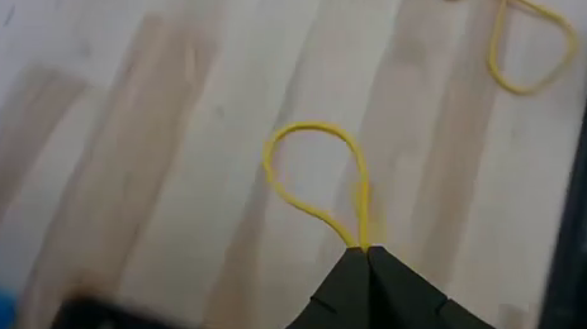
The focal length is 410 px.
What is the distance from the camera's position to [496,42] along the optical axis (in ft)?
0.85

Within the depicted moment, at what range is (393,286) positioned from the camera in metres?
0.08

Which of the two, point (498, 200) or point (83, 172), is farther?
point (498, 200)

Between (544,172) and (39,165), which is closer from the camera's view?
(39,165)

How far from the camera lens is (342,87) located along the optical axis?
0.24 m

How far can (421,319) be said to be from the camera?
0.210 ft

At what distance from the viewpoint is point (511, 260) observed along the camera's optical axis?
23.6cm

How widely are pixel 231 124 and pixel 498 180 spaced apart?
0.16m

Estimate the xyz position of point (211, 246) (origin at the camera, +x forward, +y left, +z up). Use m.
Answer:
(0.218, 0.043, -0.043)

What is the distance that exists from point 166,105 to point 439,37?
0.551 ft

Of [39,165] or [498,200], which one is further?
[498,200]

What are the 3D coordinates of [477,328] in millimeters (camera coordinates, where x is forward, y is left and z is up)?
(60, -29, -26)

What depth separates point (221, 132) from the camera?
23.0 cm

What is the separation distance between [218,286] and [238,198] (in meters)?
0.05

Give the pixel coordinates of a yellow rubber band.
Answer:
(323, 187)

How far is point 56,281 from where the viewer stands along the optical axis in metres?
0.21

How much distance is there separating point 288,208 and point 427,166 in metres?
0.09

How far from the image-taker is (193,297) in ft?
0.70
